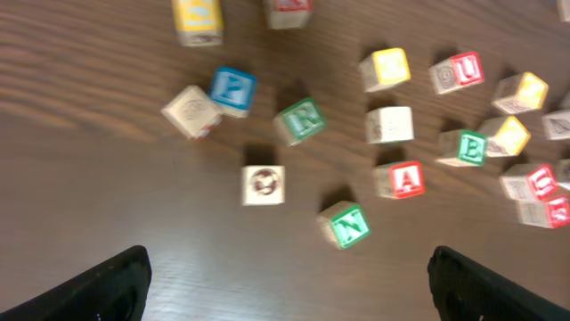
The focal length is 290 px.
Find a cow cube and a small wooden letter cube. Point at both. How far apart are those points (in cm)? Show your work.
Cow cube: at (503, 129), depth ≈ 28.4 cm
Small wooden letter cube: at (192, 112), depth ≈ 22.2 cm
Difference across the image ≈ 28.7 cm
Depth difference = 28.4 − 22.2 = 6.2 cm
Total distance = √(difference across the image² + depth difference²) = √(28.7² + 6.2²) = 29.4 cm
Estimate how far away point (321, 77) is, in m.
0.278
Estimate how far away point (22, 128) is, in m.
0.223
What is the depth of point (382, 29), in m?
0.294
